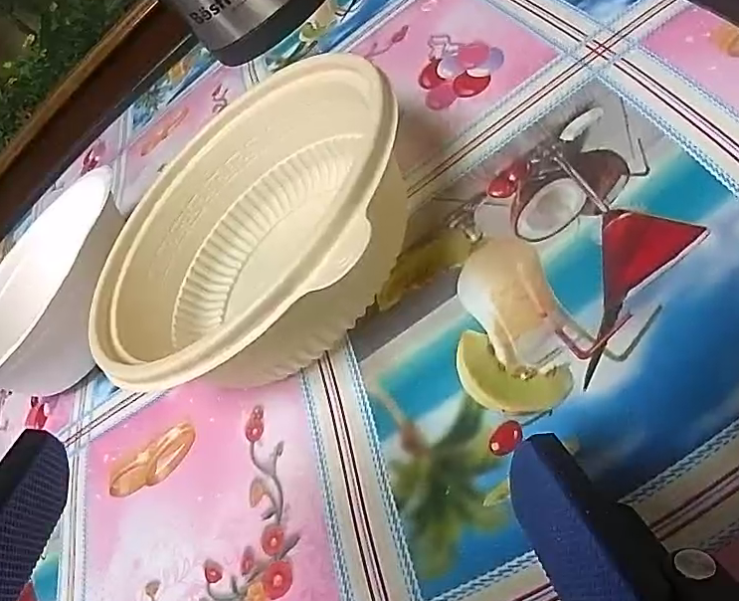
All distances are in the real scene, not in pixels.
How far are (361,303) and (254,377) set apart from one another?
0.041m

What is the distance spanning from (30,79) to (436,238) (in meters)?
1.292

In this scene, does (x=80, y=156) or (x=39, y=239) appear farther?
(x=80, y=156)

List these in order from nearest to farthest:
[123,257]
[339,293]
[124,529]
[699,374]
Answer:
[699,374], [339,293], [124,529], [123,257]

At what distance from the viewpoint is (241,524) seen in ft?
0.612

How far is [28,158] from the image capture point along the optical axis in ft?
3.843

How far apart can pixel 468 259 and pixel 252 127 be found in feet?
0.393

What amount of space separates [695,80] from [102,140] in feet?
1.742

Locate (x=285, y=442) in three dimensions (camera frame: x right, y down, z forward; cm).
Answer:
(-2.7, 4.7, 19.6)

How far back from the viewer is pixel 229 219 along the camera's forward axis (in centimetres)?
26.9

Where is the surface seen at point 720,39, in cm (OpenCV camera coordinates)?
(12.2, -8.4, 16.8)

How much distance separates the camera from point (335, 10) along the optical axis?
14.66 inches

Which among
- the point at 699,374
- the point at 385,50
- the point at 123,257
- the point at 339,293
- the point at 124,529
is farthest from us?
the point at 385,50

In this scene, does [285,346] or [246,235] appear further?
[246,235]

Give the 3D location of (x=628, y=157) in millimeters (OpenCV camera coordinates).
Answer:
(80, -42, 171)

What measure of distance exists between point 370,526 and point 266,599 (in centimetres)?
4.0

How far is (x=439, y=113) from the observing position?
241 millimetres

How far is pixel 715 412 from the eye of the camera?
121 millimetres

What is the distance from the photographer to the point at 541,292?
16.8 centimetres

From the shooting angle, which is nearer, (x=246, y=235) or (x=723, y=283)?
(x=723, y=283)

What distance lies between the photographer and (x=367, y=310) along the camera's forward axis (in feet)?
0.675

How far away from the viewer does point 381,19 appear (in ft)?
1.053

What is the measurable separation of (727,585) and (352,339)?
14.7cm
